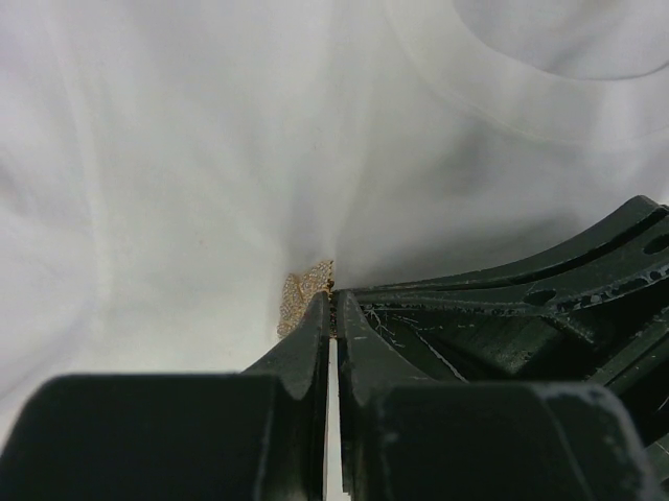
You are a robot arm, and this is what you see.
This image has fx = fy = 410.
Input: If you measured from the camera, would the point at (x=46, y=318) or the point at (x=396, y=429) be closer?
Output: Closer: the point at (x=396, y=429)
Input: Estimate how far from the lens the point at (x=301, y=114) is.
Output: 16.6 centimeters or so.
Input: From where this photo was taken, how far away is the point at (x=302, y=187)?
Output: 17.0 centimeters.
Input: Distance of the point at (x=36, y=104) from the lens?
Output: Roughly 15.4 centimeters.
